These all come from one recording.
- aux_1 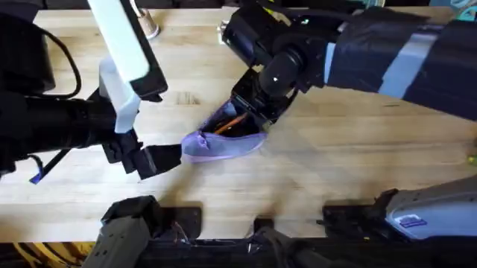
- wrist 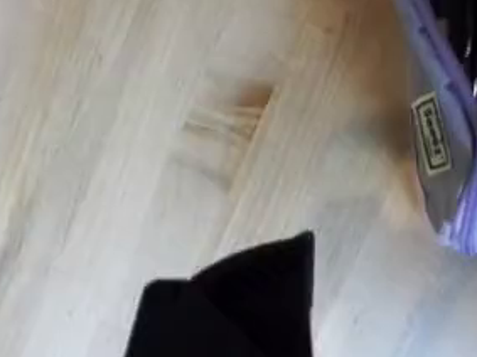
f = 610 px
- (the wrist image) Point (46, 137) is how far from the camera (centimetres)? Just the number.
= 44
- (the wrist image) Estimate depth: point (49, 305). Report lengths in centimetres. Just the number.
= 44
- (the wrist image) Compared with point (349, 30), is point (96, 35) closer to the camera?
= no
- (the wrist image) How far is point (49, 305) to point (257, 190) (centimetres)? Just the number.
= 17
